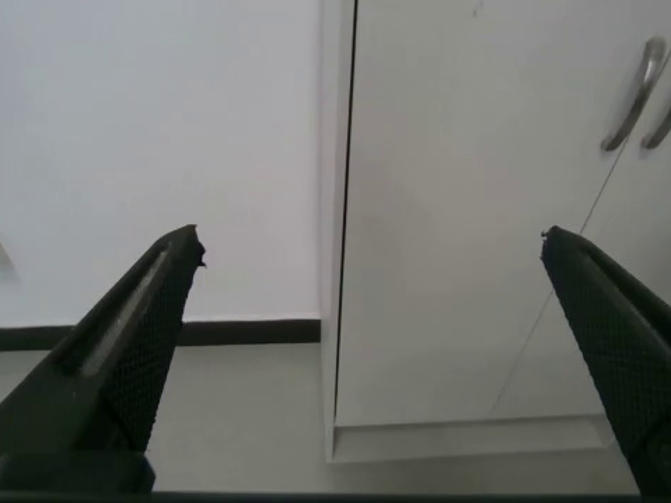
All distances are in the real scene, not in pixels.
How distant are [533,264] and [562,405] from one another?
1.119 feet

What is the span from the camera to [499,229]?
1.417 ft

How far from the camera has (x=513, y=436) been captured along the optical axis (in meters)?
0.797

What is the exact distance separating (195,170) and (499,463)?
692 millimetres

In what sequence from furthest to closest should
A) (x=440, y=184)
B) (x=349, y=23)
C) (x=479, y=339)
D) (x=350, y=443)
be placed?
(x=350, y=443) > (x=479, y=339) > (x=440, y=184) > (x=349, y=23)

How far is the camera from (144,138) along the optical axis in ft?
2.046

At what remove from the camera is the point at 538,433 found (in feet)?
2.633

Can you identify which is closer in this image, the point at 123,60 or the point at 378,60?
the point at 378,60

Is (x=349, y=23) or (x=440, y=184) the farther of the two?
(x=440, y=184)

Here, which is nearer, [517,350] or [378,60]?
[378,60]

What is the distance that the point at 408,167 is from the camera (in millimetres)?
375

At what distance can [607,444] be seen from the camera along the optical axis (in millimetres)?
806

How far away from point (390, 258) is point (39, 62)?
0.485 metres

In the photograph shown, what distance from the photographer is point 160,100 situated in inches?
23.41

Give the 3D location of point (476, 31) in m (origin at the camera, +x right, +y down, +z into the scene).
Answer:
(0.096, -0.149, 0.311)

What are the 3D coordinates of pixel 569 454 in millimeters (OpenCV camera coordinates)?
(411, 357, 796)

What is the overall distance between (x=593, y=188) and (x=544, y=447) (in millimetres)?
573

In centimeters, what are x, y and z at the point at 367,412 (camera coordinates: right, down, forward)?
(4.4, 22.5, 64.0)

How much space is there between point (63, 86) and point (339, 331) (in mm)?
458

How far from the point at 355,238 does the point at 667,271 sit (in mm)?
351

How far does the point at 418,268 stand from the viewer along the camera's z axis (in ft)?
1.490

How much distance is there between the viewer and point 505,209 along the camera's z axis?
16.41 inches

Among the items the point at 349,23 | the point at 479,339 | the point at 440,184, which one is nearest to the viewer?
the point at 349,23
